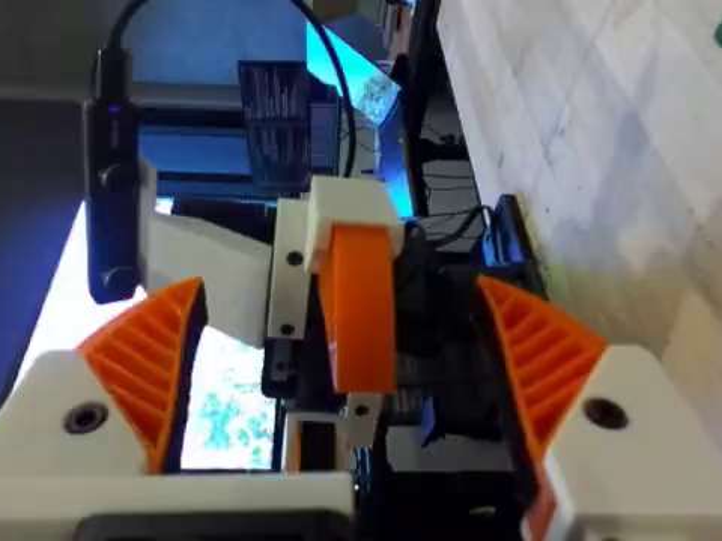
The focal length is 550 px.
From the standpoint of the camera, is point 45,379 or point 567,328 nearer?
point 45,379

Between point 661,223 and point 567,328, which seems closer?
point 567,328

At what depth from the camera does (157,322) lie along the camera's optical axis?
148 millimetres

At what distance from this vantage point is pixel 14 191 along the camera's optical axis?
313.0cm

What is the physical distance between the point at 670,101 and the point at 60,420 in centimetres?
30.7

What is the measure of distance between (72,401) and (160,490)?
0.036 metres

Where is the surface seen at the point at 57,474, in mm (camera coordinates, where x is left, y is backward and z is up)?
(57, -101, -38)

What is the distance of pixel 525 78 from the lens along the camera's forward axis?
0.483 metres

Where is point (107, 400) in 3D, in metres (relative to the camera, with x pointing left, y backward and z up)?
(0.055, -0.117, -0.028)

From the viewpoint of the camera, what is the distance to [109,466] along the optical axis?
0.339 feet

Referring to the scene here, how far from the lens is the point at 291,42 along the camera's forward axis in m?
3.347

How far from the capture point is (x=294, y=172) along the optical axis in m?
2.183

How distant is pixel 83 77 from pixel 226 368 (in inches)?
84.89

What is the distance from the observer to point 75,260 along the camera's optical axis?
295.8 cm

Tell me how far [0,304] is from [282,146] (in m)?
1.788

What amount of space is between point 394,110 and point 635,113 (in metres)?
0.799

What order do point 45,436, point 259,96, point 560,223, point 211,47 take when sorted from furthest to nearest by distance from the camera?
point 211,47, point 259,96, point 560,223, point 45,436

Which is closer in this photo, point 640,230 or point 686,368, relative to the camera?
point 686,368

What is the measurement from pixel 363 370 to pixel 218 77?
3684mm

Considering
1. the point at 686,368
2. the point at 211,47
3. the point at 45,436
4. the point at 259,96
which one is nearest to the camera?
the point at 45,436

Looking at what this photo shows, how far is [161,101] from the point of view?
349.1 centimetres

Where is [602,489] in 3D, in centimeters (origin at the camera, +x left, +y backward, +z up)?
(-4.1, -9.7, -3.8)

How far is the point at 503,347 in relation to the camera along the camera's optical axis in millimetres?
142
